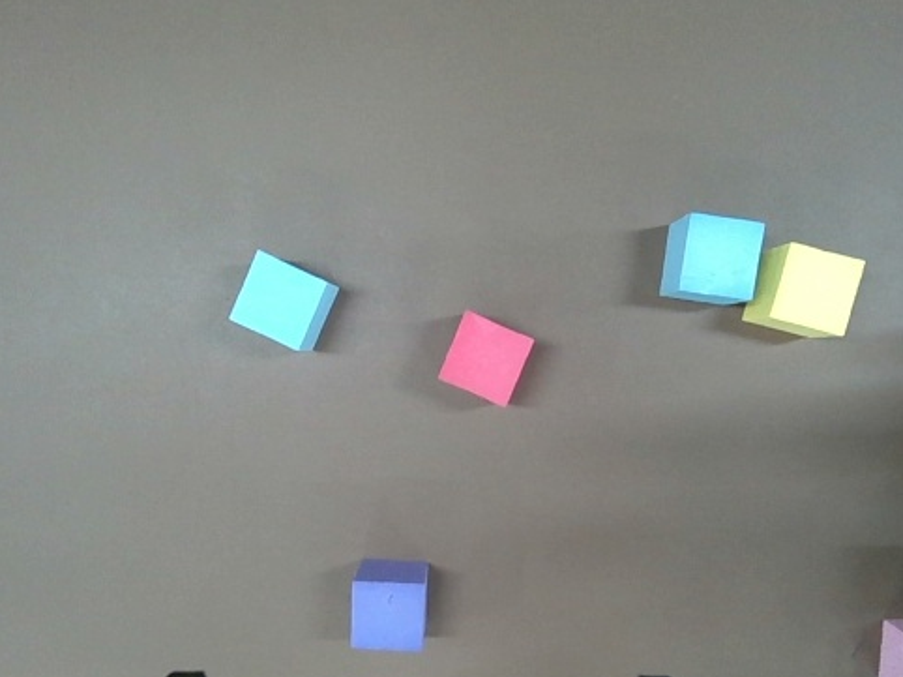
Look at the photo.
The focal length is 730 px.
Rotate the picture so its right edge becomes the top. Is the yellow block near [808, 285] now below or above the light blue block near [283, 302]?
Above.
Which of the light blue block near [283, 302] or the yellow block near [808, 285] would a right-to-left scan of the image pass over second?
The light blue block.
